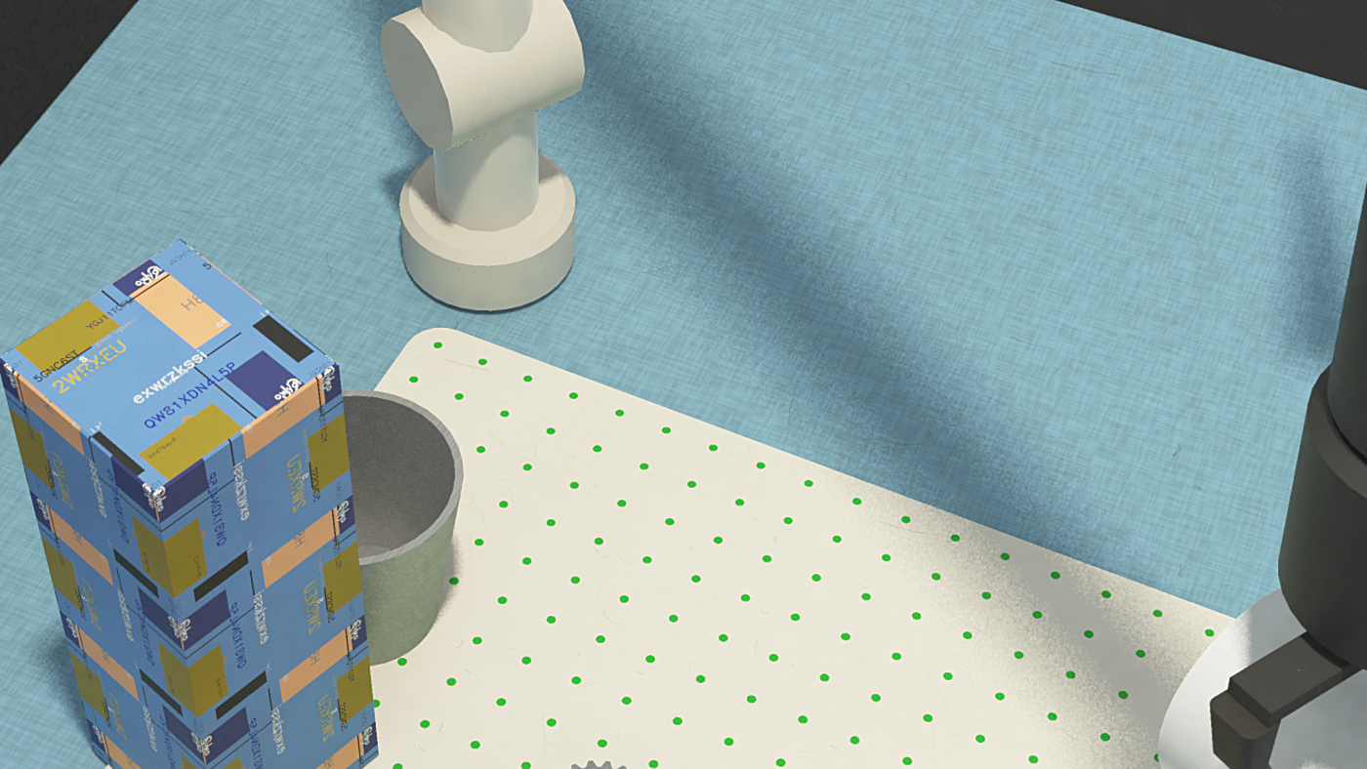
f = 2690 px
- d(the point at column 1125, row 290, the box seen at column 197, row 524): 477 millimetres.
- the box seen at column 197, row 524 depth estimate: 794 millimetres.
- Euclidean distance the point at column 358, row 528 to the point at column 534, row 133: 176 millimetres.
